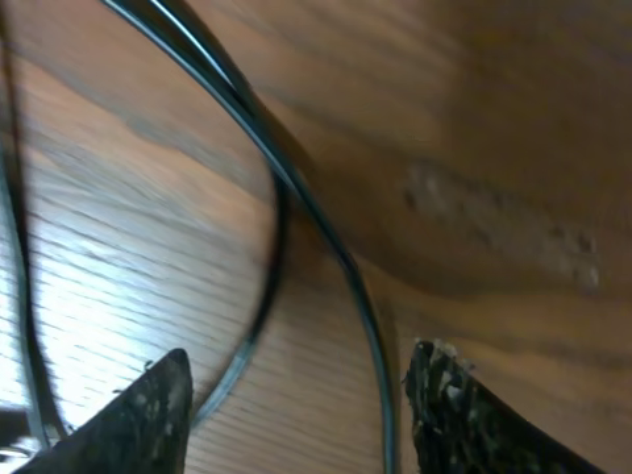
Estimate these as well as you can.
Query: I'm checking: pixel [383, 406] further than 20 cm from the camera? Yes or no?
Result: no
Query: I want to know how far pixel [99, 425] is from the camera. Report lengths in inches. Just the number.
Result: 2.4
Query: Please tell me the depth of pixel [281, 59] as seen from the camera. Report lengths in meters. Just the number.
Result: 0.129
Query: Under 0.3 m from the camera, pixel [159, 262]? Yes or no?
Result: yes
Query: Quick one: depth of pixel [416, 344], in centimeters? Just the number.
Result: 15.2
